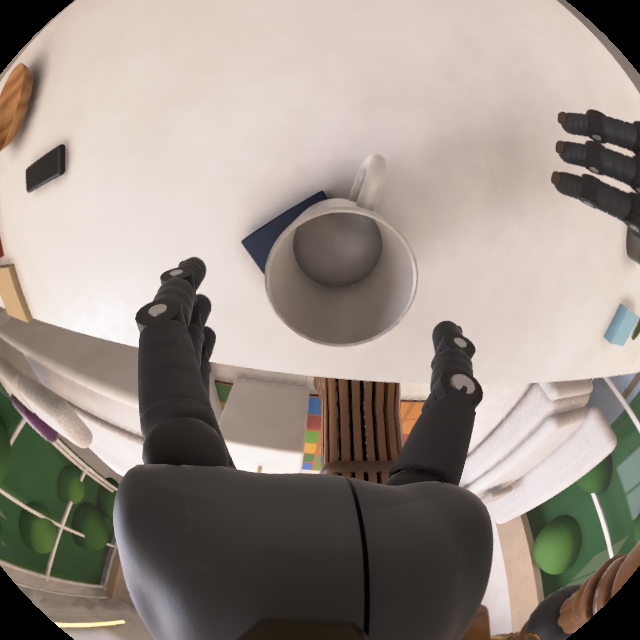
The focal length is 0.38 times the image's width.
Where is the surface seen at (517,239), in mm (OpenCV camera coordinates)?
(234, -95, 210)

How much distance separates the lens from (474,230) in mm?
212

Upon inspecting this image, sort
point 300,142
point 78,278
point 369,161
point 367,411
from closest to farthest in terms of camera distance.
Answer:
point 369,161
point 300,142
point 78,278
point 367,411

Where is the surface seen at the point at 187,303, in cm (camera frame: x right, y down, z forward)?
(-5.2, -0.6, 8.5)

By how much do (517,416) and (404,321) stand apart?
210.6 cm

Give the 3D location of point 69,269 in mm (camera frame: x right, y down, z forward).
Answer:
(-420, -85, 245)

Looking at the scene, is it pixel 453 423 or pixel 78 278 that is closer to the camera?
pixel 453 423

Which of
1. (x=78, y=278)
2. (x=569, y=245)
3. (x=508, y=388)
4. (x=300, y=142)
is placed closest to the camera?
(x=300, y=142)

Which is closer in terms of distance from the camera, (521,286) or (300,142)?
(300,142)

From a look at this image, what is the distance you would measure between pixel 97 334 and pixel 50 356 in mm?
1060

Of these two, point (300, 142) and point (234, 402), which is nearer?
point (300, 142)

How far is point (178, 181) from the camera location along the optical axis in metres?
0.20

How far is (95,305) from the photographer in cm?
28.2

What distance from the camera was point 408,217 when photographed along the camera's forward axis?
213mm

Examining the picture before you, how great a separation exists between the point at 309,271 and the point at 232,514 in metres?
0.21

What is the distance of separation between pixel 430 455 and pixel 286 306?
0.414ft

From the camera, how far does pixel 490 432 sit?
1766 millimetres

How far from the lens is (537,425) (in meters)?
1.23

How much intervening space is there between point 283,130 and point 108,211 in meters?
0.24

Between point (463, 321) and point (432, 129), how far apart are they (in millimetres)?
227

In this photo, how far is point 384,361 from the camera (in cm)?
31.3

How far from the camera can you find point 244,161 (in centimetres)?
18.8

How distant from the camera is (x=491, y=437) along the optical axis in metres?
1.71
